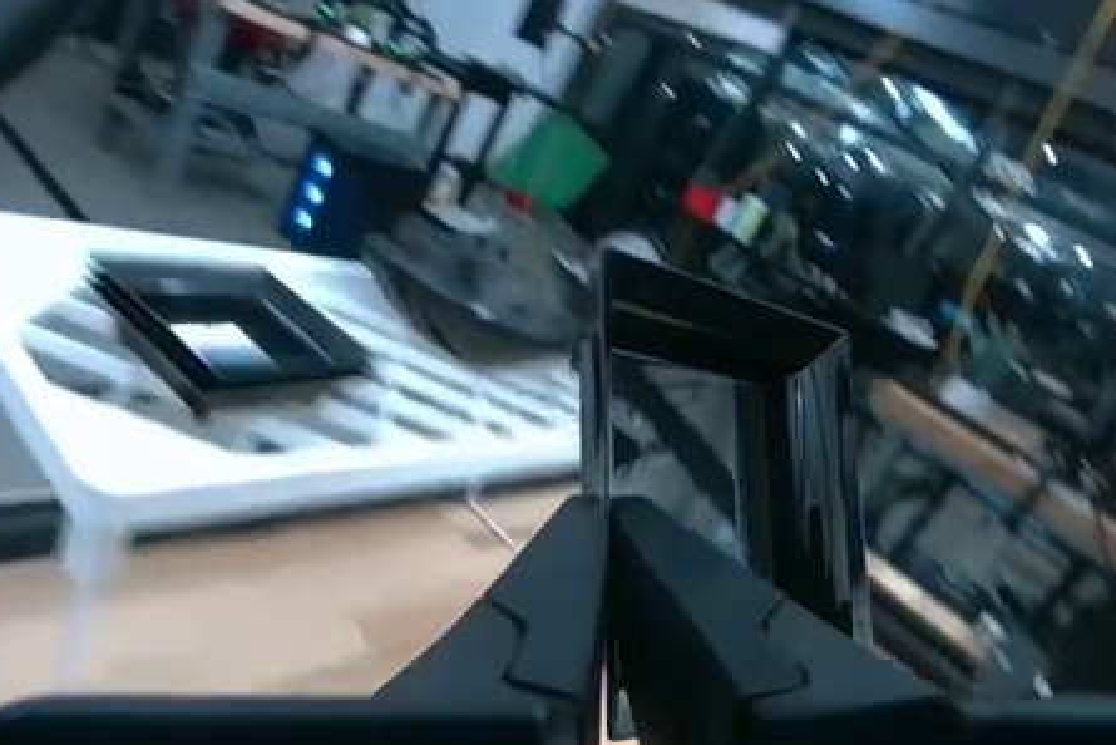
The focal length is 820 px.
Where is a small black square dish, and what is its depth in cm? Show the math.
Location: (234, 339)
Edge pixels: (122, 333), (364, 352)
Apparent size = sqrt((364 - 122)^2 + (352 - 333)^2) = 243 px
Real size: about 7.2 cm
Depth = focal length * real size / apparent size = 820 * 7.2 / 243 = 24.3 cm
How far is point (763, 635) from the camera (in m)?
0.07
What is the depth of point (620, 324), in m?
0.13
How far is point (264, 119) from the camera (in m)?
3.31
